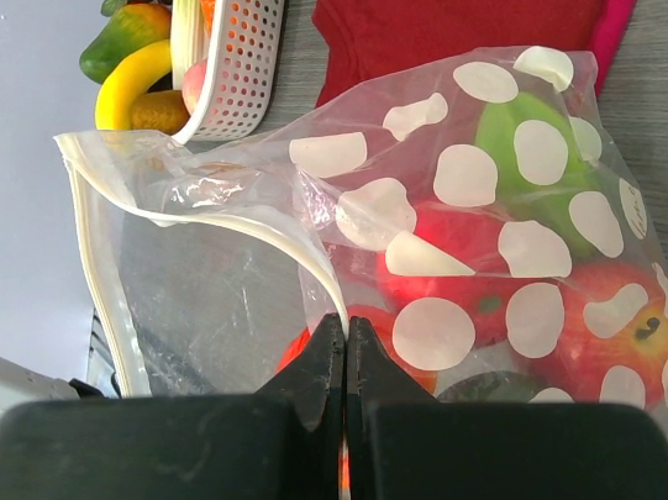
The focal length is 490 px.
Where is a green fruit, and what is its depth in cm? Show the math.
Position in the image: (137, 26)
Edges: (80, 66), (165, 9)
Apparent size = sqrt((165 - 80)**2 + (66 - 9)**2) = 102 px
Physical size ~ 11.3 cm
Distance from the camera = focal length * physical size / apparent size = 490 * 11.3 / 102 = 54.3 cm
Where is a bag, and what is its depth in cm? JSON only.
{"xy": [456, 203], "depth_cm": 18.5}
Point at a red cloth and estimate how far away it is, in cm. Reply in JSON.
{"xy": [384, 24], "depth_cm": 35.1}
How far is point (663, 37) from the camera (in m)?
0.261
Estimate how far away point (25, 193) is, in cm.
71.1
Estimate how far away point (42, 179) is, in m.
0.721
